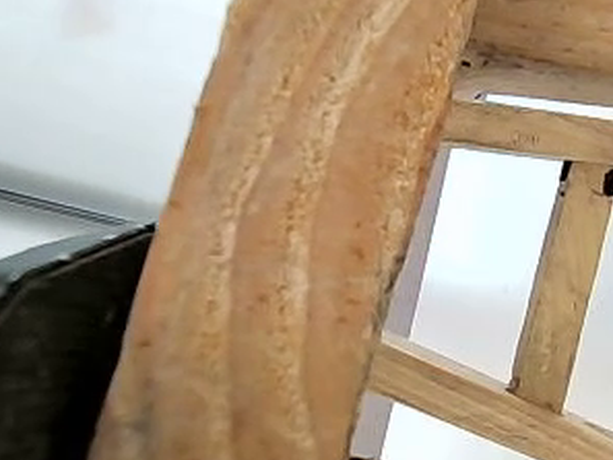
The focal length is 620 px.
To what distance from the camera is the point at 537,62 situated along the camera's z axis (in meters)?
0.090

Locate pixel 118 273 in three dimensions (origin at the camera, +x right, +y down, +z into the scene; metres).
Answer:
(-0.022, 0.005, 0.080)

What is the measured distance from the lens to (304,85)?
7.0cm

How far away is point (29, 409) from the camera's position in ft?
0.223

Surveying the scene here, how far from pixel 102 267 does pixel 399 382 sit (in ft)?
0.506

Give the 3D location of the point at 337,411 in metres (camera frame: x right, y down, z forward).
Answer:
(0.003, 0.019, 0.065)

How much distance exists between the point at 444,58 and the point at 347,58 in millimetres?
11

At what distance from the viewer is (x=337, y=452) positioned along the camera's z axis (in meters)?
0.065

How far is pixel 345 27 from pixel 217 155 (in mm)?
20

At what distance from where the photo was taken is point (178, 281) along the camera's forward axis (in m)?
0.068

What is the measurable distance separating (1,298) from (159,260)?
0.048 ft

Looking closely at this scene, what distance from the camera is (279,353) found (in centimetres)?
6.7

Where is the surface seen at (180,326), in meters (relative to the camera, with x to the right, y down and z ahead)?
(-0.013, 0.010, 0.067)

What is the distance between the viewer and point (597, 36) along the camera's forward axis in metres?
0.087

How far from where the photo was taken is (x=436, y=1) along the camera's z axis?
70 mm

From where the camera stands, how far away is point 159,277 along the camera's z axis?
6.9 centimetres

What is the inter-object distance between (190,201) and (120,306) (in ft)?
0.060
